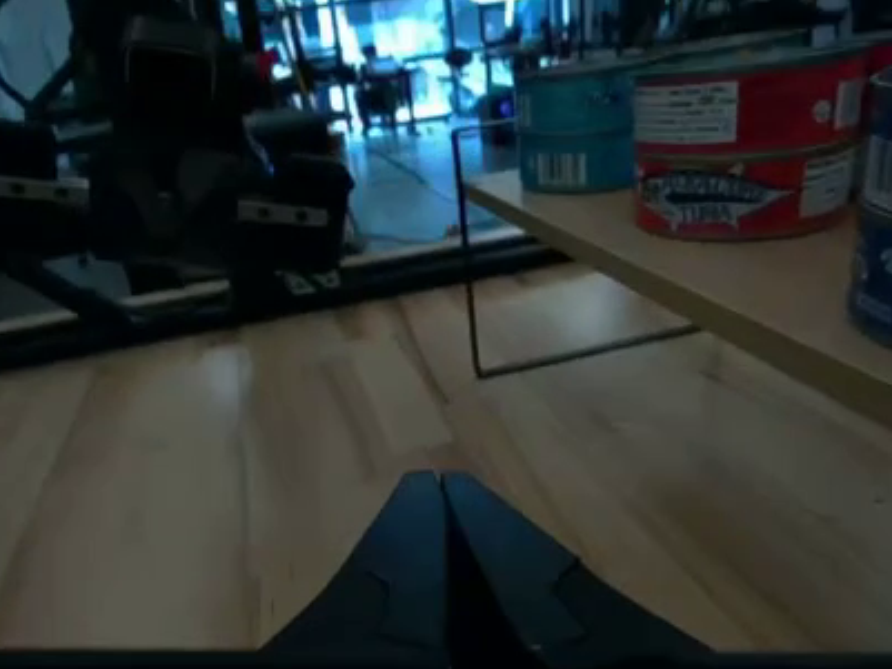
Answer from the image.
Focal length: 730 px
Does the red-labelled tin seen at (x=706, y=196) span more than 56 mm in width? Reply YES or NO.
NO

Should the red-labelled tin seen at (x=706, y=196) be moved right or left so that it lands in the horizontal middle of the photo?
left

